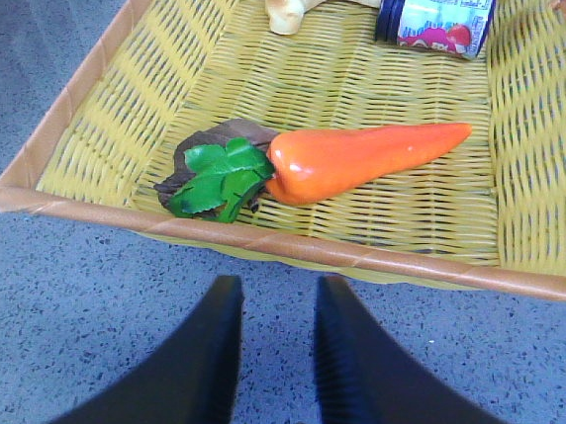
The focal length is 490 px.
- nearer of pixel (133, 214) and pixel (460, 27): Pixel (133, 214).
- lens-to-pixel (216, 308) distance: 9.5 cm.
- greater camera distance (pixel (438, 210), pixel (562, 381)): Pixel (438, 210).
